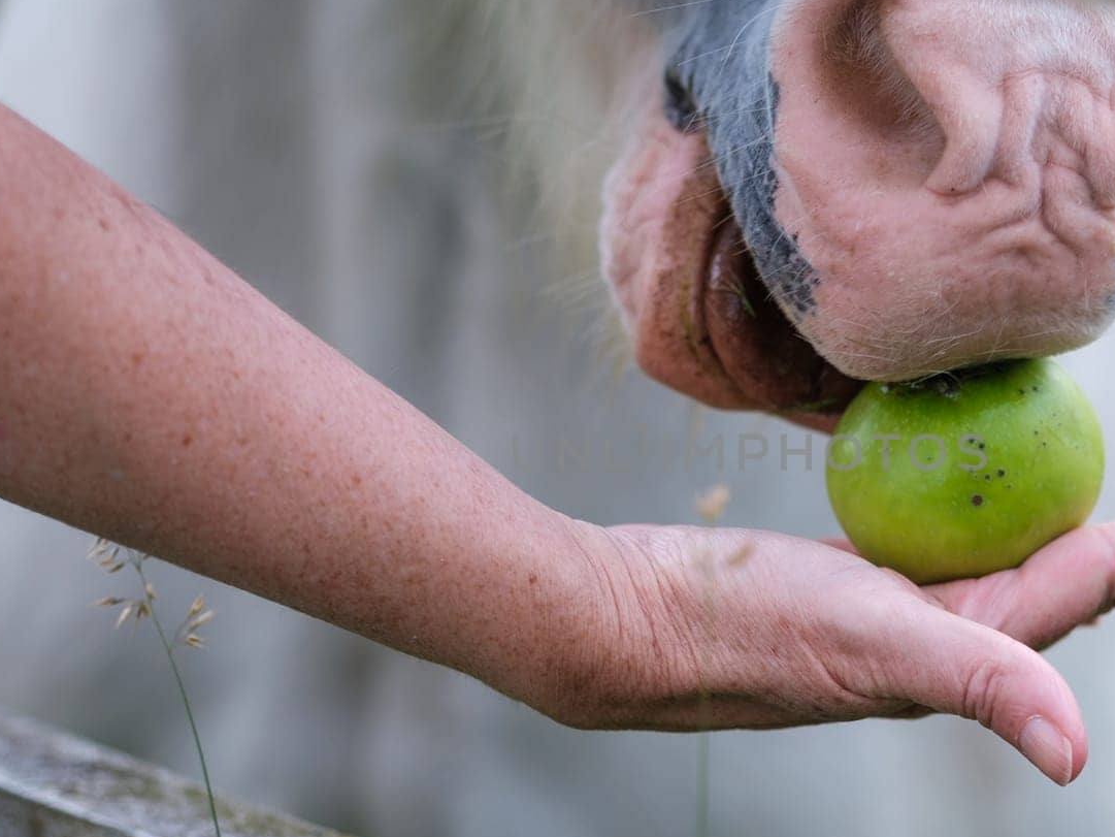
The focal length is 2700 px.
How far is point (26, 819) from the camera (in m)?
0.678
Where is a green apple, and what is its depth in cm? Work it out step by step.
Pixel: (965, 469)
Edges: (830, 499), (1097, 436)
Apparent size = √((1097 − 830)² + (499 − 436)²) = 274 px
True size ≈ 6.7 cm
Depth = focal length × true size ÷ apparent size = 2700 × 6.7 ÷ 274 = 66.0 cm
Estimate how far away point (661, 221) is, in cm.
72.5
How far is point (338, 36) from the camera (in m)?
0.905
